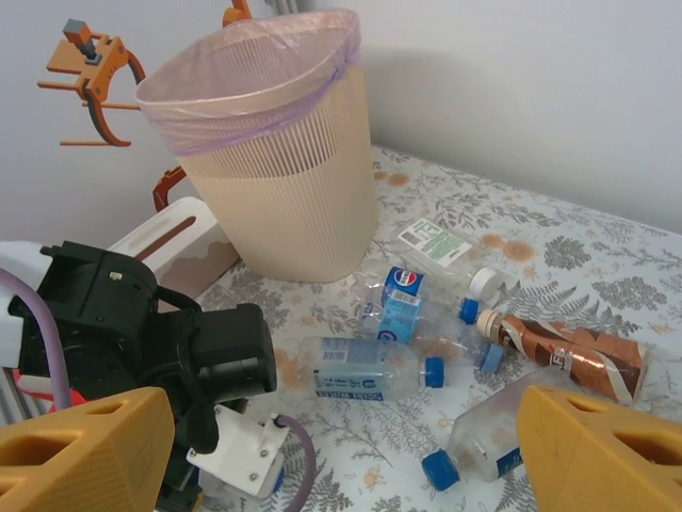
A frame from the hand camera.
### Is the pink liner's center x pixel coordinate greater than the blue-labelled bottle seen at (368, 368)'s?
No.

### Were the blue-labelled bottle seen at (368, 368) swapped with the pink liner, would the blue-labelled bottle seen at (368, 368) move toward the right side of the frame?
No.

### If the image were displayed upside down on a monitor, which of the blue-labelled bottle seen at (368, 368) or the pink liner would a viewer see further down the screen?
The pink liner.

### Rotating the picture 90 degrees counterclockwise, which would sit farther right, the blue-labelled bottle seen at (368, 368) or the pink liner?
The blue-labelled bottle.

